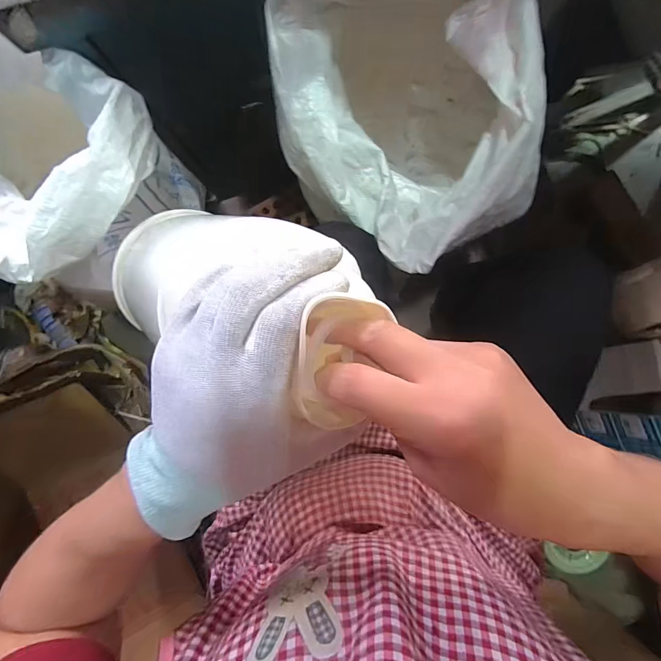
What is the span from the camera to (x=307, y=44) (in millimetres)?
423

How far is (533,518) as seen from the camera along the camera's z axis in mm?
159

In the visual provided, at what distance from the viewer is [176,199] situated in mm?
630

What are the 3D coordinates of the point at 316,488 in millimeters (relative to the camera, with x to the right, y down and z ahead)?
(-12, 159, 392)

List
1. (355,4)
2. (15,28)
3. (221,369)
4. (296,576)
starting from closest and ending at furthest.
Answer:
(221,369) < (296,576) < (15,28) < (355,4)

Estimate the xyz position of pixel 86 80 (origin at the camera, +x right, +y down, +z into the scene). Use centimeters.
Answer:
(-25.7, -26.6, 40.2)

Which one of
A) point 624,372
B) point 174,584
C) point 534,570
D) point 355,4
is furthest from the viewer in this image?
point 174,584

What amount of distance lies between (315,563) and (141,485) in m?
0.142

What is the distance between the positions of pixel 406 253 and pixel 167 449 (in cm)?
38.7

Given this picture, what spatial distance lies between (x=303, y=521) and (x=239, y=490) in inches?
7.77

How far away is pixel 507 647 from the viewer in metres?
0.216

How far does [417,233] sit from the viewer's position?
494 millimetres

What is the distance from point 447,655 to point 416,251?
40.6 centimetres

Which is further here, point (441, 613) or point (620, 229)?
point (620, 229)

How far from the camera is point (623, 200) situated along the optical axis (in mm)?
861

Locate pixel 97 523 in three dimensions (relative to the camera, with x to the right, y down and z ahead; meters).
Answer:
(-0.149, 0.123, 0.257)

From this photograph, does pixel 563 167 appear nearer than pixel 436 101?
No

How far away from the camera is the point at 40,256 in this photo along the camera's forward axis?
37.9 centimetres

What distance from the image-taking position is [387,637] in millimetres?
202

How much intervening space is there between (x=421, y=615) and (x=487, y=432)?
0.161 m

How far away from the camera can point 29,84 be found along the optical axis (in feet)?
1.898

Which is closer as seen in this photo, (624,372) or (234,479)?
(234,479)

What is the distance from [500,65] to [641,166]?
0.813 m
